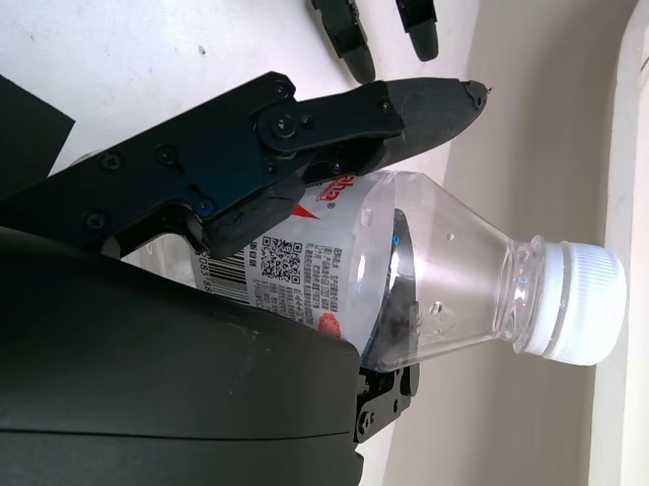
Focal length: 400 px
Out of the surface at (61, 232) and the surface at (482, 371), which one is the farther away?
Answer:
The surface at (482, 371).
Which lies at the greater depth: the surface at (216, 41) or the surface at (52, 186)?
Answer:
The surface at (216, 41).
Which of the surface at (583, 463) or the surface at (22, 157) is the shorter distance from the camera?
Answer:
The surface at (22, 157).
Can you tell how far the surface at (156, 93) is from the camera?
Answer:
~21.1 centimeters.
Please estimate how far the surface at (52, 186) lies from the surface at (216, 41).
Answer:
~21.1 centimeters.
